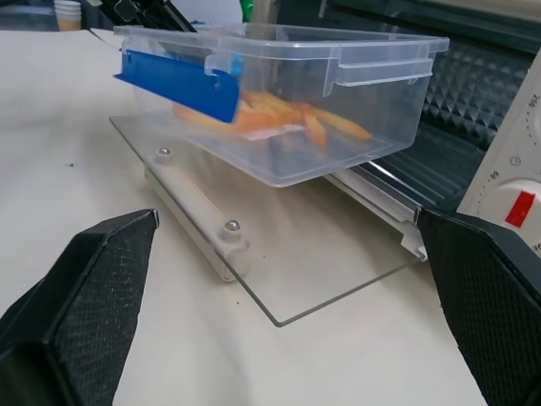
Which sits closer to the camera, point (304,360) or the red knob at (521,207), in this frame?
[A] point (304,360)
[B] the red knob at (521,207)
[A] point (304,360)
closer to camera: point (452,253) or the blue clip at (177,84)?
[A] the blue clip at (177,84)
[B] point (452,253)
[B] point (452,253)
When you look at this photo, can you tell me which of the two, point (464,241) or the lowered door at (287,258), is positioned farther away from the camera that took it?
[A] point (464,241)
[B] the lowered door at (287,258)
[B] the lowered door at (287,258)
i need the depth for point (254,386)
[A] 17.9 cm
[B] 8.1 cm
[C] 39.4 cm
[A] 17.9 cm
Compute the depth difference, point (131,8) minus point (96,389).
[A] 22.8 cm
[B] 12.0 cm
[A] 22.8 cm
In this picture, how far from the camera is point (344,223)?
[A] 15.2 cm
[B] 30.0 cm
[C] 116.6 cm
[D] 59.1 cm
[B] 30.0 cm
